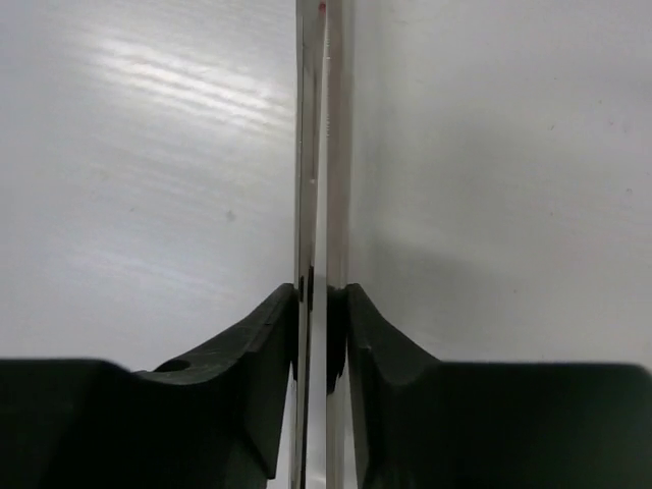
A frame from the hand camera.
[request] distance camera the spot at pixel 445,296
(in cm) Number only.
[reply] 16.3
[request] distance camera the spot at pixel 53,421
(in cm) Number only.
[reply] 3.1
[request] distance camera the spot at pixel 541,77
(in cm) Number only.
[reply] 14.2
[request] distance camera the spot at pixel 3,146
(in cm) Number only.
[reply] 14.7
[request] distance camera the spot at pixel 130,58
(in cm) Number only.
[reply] 14.0
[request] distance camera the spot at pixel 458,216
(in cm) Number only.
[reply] 15.5
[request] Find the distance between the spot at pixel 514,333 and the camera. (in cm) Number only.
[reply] 16.7
